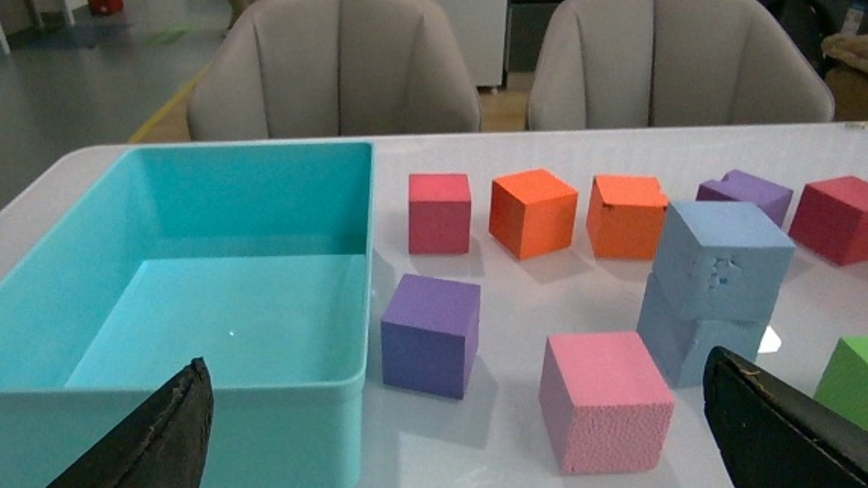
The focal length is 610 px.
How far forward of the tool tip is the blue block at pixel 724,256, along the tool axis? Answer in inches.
Approximately 9.5 in
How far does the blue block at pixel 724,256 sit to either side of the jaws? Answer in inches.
8.1 in right
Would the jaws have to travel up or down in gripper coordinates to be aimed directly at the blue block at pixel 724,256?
Down
